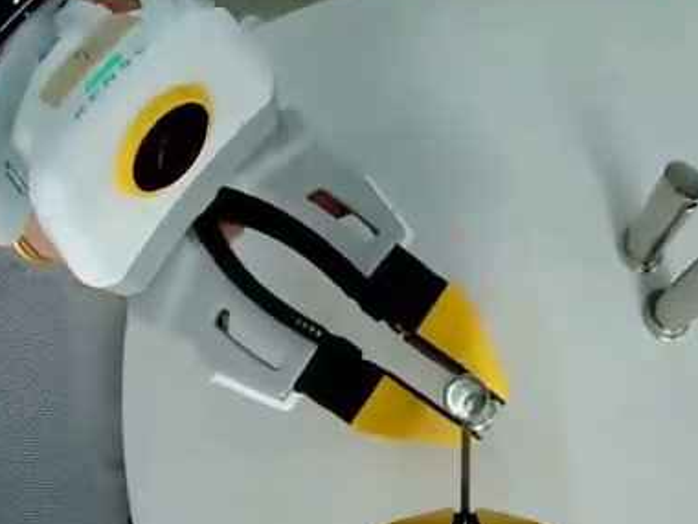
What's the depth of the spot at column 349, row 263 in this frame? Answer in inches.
4.9 inches
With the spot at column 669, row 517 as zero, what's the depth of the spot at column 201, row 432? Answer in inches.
4.1 inches
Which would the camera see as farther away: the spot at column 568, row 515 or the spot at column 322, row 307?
The spot at column 322, row 307
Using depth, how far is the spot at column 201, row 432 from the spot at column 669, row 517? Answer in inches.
9.9 inches
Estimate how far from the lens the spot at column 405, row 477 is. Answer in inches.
6.0 inches
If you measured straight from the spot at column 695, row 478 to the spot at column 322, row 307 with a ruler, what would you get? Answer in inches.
8.2 inches
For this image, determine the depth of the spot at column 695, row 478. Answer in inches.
4.0 inches
